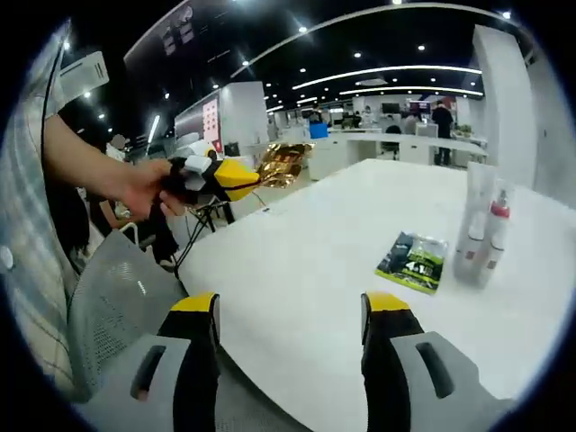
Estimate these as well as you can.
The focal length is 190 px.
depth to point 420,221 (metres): 0.39
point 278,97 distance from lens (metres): 5.00
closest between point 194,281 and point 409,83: point 194,281
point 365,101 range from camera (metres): 4.94
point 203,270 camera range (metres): 0.36
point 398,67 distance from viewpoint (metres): 3.16
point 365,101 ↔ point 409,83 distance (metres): 1.68
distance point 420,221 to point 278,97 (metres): 5.83
